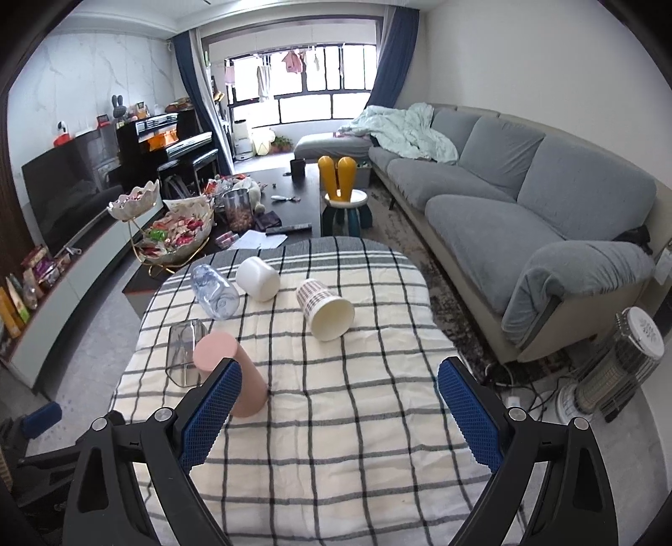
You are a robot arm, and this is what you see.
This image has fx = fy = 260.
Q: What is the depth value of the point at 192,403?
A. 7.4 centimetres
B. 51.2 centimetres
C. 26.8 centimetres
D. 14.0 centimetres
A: A
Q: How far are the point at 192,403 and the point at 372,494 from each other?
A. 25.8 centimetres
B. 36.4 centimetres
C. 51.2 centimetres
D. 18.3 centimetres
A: A
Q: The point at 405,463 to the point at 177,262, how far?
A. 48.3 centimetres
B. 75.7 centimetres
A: B
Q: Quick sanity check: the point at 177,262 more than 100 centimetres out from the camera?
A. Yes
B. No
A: B
